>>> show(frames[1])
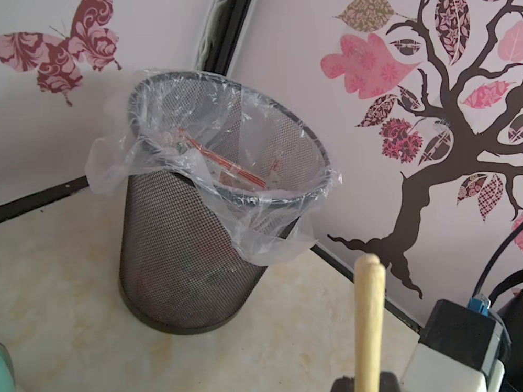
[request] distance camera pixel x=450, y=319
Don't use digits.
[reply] fourteen centimetres
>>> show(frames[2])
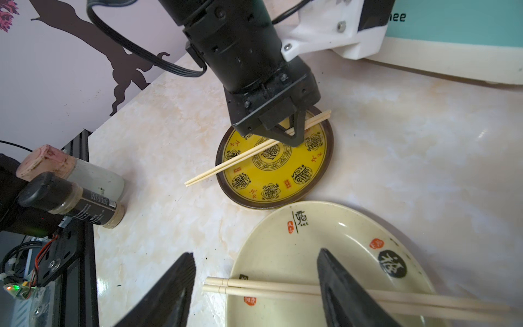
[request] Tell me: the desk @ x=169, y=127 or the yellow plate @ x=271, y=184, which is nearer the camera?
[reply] the yellow plate
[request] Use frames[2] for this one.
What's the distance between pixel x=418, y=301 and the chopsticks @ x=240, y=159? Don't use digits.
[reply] nineteen centimetres
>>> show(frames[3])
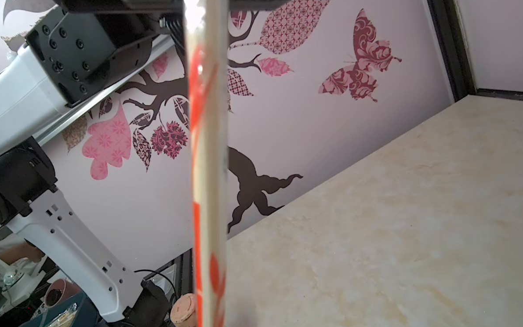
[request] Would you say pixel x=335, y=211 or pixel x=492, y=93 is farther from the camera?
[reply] pixel x=492, y=93
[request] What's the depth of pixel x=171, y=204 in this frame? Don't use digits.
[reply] seventy-two centimetres
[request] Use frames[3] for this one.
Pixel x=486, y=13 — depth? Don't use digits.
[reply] sixty-seven centimetres
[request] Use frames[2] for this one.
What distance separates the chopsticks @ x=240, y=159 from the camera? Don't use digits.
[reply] twenty-four centimetres
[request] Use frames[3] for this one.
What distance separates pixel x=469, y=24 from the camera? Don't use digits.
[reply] seventy-one centimetres
